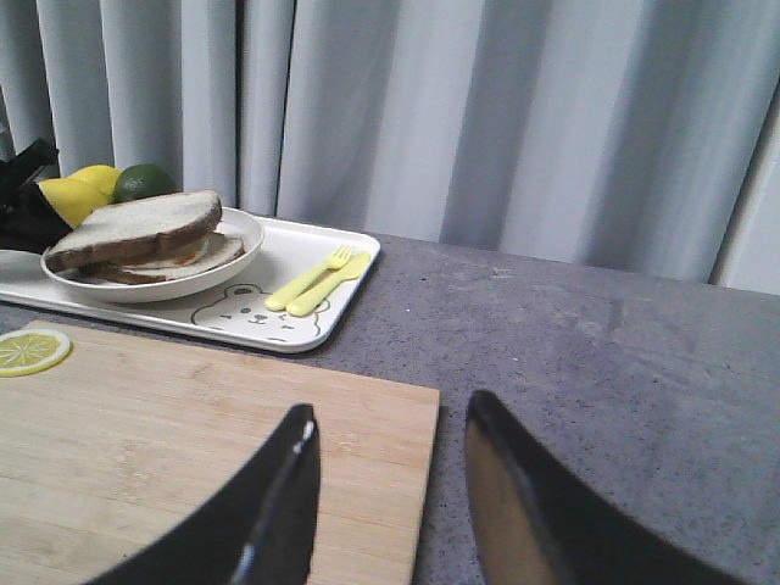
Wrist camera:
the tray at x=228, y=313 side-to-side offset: 15 cm to the left
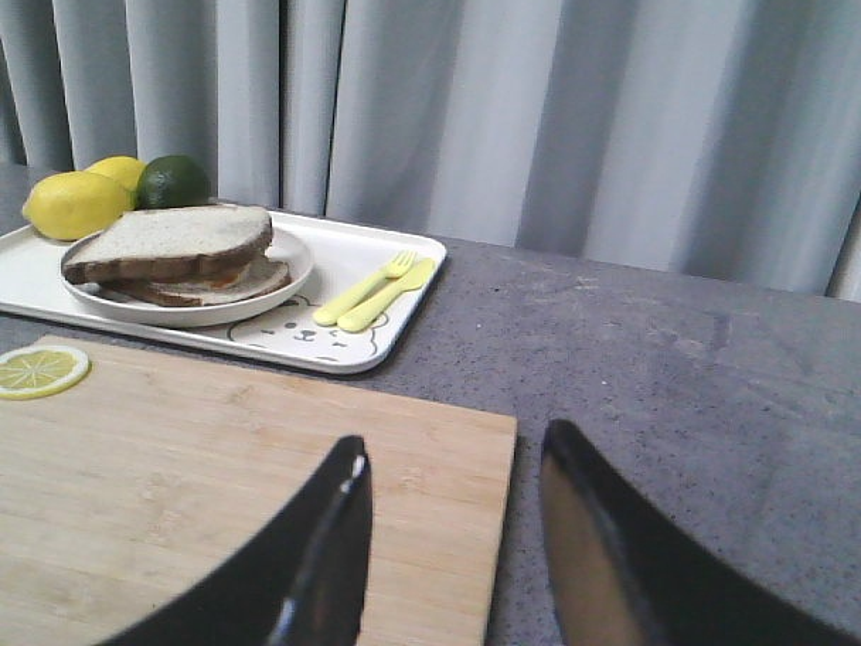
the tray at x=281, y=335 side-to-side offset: 13 cm to the left
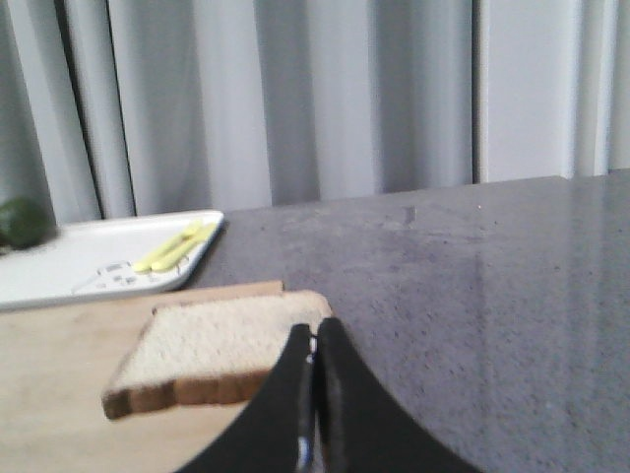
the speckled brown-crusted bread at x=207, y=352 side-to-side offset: 7 cm to the left
